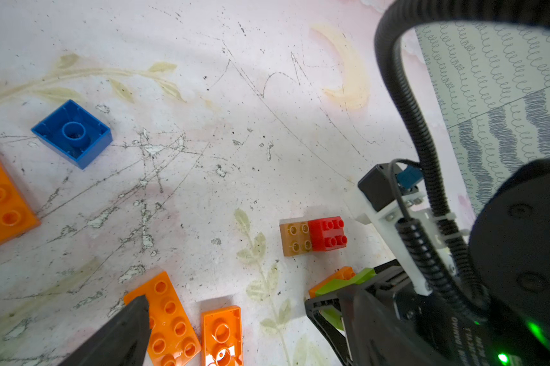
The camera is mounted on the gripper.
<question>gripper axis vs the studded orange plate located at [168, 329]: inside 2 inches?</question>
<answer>No</answer>
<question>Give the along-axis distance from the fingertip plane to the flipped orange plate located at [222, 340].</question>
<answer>Around 1.5 inches</answer>
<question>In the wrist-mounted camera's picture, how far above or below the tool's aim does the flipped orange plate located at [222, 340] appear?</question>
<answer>Down: 3.6 inches</answer>
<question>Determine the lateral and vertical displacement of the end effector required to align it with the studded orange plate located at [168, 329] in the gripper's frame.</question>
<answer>Left: 2.4 inches and down: 2.8 inches</answer>
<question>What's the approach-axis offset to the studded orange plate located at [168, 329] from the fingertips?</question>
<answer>Around 1.4 inches</answer>
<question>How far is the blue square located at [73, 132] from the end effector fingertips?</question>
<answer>Around 6.6 inches</answer>
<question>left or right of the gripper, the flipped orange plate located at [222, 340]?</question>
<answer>Left</answer>
